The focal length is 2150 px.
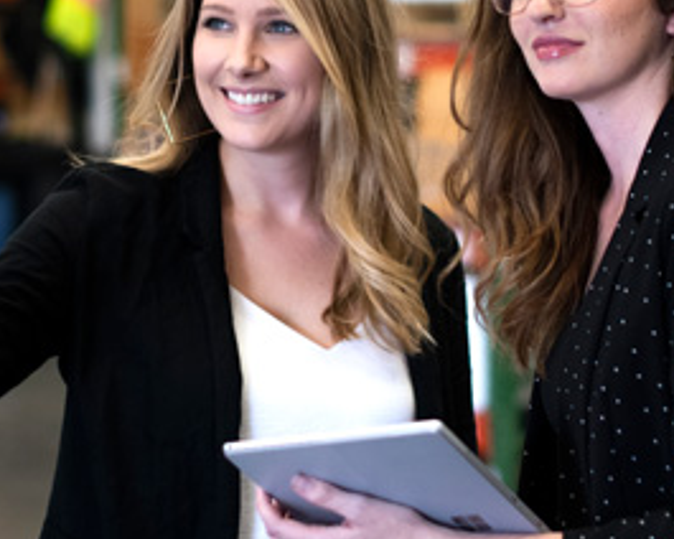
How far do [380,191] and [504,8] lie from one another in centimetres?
35

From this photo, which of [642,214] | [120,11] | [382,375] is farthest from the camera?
[120,11]

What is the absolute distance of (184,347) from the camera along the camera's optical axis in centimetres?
218

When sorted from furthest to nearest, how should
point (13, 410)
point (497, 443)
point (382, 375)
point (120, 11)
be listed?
point (120, 11) → point (13, 410) → point (497, 443) → point (382, 375)

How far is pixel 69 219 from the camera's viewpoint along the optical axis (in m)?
2.21

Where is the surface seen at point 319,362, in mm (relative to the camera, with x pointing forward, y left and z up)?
(2228, 18, -96)

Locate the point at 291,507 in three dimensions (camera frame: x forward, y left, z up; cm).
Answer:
(193, 4, -21)

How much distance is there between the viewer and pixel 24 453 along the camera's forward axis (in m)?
7.29

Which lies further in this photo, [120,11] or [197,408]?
[120,11]

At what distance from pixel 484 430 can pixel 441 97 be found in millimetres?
1158

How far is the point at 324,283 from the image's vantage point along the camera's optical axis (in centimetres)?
230

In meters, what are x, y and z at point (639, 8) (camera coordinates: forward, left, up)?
(1.92, -0.27, 0.23)

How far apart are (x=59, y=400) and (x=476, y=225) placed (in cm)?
639

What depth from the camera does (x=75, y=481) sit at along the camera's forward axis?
2186 mm

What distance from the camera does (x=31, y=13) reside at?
35.5 ft

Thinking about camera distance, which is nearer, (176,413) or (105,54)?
(176,413)

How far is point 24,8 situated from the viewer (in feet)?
35.8

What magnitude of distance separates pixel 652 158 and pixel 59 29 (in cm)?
868

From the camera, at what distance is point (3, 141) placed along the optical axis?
415 inches

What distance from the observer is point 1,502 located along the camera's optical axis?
656 centimetres

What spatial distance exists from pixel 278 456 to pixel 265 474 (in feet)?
0.18

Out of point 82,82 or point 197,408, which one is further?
point 82,82

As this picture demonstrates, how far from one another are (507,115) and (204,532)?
0.52m
